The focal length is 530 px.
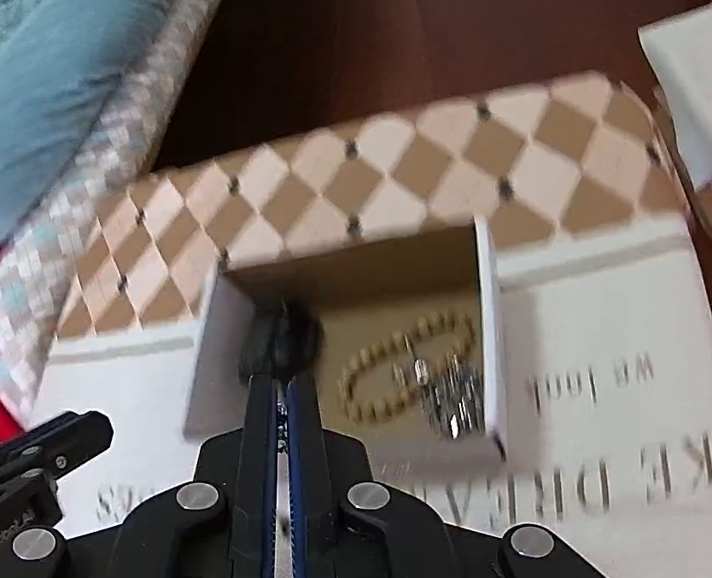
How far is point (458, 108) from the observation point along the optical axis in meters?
0.42

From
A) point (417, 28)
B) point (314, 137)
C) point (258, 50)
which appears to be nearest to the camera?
point (314, 137)

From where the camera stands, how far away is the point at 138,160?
2.198ft

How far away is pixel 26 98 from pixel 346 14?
1.10m

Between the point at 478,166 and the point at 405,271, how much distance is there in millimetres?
119

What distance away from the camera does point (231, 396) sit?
0.33m

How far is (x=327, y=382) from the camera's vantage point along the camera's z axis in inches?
13.74

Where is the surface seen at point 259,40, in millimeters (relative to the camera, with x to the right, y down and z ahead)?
(-286, -780, 1505)

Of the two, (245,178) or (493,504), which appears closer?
(493,504)

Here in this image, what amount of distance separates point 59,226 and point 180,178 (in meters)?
0.18

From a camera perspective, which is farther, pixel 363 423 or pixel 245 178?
pixel 245 178

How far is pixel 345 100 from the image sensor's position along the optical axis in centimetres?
120.6

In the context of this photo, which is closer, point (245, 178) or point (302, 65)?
point (245, 178)

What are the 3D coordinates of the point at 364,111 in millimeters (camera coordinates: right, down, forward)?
(25, -403, 1158)

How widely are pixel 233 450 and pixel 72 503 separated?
37.8 cm

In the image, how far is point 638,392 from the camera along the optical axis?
27.1cm

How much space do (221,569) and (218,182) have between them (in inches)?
18.42

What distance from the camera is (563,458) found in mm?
271

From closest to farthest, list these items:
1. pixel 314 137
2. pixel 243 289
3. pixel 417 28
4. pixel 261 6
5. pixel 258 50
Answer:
pixel 243 289
pixel 314 137
pixel 417 28
pixel 258 50
pixel 261 6

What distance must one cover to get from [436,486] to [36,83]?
0.64 m

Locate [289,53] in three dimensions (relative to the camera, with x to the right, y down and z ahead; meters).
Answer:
(-0.177, -0.676, 1.398)

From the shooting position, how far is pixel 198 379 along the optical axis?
30.6 centimetres

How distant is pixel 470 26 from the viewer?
1174 millimetres
